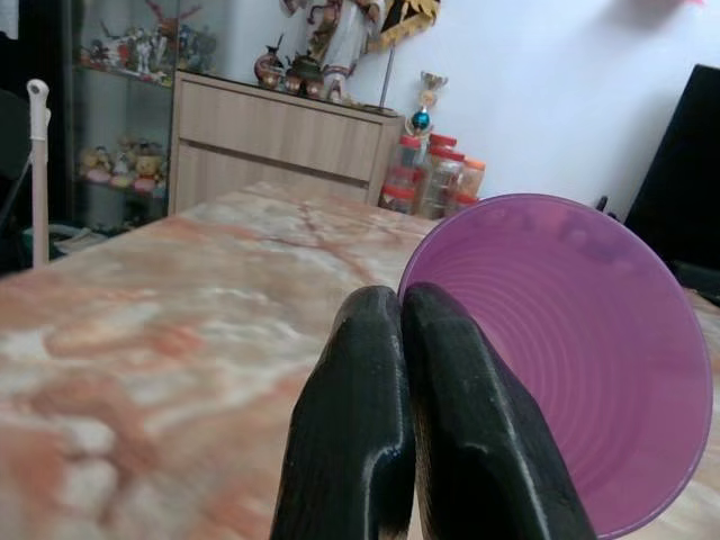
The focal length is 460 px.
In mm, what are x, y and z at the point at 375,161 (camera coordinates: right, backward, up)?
(32, -1178, 279)

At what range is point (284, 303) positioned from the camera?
44.4 cm

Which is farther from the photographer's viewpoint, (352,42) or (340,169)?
(352,42)

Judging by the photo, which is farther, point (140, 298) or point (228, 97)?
point (228, 97)

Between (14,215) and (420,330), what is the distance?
1242 millimetres

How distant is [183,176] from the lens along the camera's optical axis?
4.145ft

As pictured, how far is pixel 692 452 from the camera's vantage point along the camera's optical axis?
0.326 ft

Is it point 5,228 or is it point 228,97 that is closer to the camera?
point 5,228

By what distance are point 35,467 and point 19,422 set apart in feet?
0.122

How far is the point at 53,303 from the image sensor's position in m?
0.359

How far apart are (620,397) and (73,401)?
0.287 m

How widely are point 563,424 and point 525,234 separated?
55 mm

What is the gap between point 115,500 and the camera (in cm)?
21.7

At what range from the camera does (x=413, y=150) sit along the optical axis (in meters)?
1.388

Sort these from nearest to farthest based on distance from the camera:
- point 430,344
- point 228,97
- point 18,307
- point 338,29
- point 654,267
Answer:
1. point 430,344
2. point 654,267
3. point 18,307
4. point 228,97
5. point 338,29

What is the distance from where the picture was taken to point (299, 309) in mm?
439

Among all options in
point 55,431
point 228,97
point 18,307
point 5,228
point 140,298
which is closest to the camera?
point 55,431

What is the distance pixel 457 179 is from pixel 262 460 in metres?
1.284

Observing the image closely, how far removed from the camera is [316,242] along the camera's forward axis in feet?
2.097

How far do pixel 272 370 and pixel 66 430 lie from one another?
13.2 cm

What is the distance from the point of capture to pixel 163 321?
0.369 m

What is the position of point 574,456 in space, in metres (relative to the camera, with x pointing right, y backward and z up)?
(0.055, -0.118, -0.049)

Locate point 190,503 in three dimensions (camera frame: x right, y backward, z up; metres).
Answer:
(-0.085, -0.224, -0.116)
